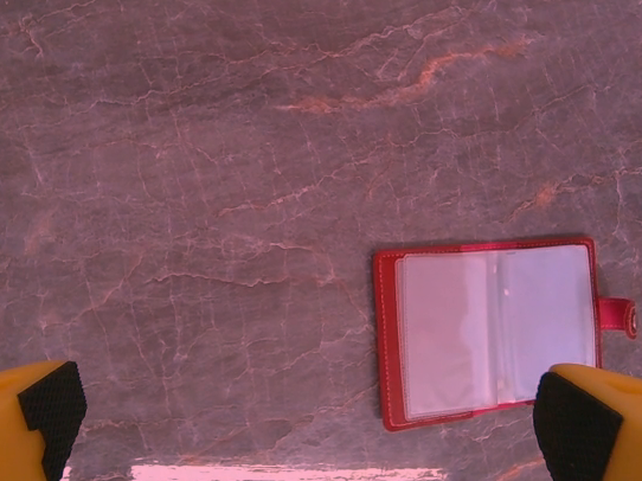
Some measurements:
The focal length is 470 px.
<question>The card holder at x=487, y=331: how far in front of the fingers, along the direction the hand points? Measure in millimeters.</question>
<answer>156mm</answer>
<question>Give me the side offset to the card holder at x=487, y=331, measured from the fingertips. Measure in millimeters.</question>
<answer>Right: 109mm</answer>
